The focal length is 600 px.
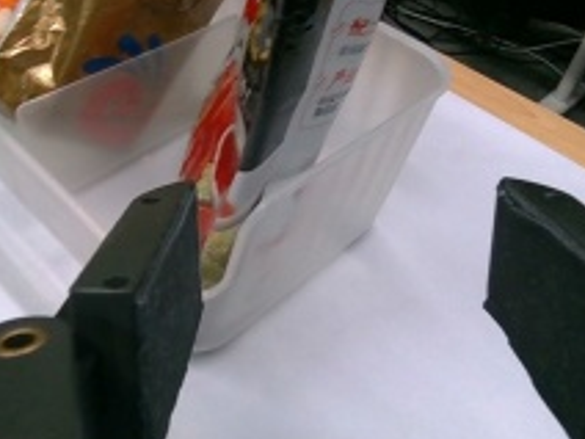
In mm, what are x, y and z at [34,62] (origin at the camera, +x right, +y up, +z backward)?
(-103, 63, -234)

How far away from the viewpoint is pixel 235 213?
0.572 feet

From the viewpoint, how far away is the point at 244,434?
0.220 metres

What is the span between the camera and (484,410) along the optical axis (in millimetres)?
241

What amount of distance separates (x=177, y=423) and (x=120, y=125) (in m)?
0.136

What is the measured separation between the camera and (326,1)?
0.132m

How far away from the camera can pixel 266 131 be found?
15.4 centimetres

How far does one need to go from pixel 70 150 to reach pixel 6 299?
0.068 m

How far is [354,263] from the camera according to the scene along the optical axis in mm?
282

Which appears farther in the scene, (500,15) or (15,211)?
(500,15)

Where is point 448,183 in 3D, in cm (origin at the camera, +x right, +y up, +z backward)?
(8.6, 2.0, -33.1)

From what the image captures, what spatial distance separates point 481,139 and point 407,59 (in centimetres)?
13.3

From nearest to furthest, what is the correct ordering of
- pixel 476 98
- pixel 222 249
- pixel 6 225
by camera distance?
1. pixel 222 249
2. pixel 6 225
3. pixel 476 98

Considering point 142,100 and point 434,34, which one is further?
point 434,34

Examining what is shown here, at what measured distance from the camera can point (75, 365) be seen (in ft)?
0.210

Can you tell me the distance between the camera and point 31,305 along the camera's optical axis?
0.243 m

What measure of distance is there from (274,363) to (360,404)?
0.120 ft

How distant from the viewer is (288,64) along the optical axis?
141 millimetres

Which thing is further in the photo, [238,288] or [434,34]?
[434,34]

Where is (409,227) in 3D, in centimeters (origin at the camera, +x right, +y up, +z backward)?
(5.9, -0.4, -30.3)

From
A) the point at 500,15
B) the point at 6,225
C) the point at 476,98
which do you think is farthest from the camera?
the point at 500,15

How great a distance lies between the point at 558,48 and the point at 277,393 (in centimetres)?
187.7

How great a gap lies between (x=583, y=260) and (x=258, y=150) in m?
0.097
